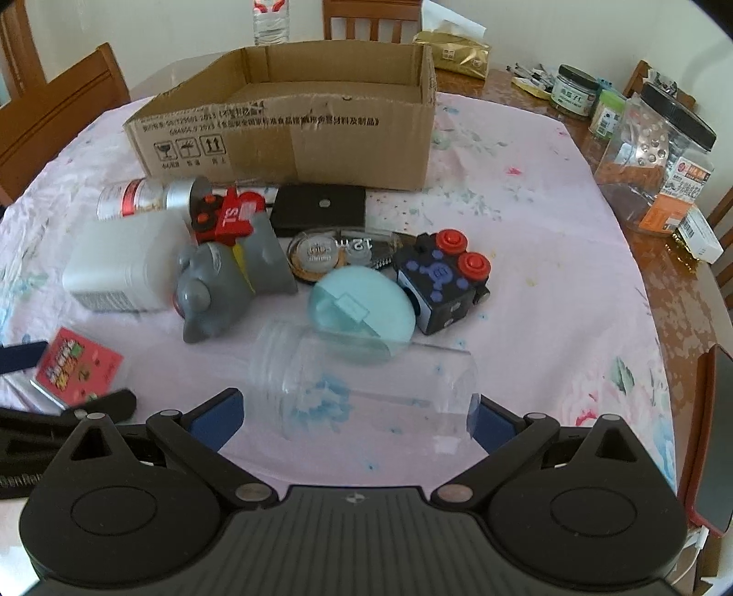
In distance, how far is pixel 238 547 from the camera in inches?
1.59

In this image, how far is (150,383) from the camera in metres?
0.169

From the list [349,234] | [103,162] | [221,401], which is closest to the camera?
[221,401]

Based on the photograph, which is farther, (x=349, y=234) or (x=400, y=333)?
(x=349, y=234)

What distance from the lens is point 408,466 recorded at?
0.150 meters

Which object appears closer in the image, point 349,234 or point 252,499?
point 252,499

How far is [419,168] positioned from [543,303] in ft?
0.420

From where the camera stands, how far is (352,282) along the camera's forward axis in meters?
0.181

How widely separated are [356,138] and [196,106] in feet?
0.728

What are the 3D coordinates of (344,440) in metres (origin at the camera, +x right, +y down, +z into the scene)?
(-0.005, 0.061, 0.157)

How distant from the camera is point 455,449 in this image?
15.4 cm

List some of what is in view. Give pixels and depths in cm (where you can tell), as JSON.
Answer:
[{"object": "tape roll", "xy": [316, 252], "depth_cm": 20.8}, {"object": "black flat box", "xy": [320, 215], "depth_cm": 22.9}, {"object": "clear plastic jar", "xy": [366, 389]}, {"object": "teal case", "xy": [362, 307], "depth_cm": 17.3}]

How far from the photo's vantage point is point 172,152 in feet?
0.758

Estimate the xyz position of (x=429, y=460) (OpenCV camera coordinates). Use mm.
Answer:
(36, 70, 151)

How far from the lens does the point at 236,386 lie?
0.170 metres

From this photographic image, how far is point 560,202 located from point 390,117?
7.10 inches

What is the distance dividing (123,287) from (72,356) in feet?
0.207

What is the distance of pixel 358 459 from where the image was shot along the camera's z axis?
0.152 metres
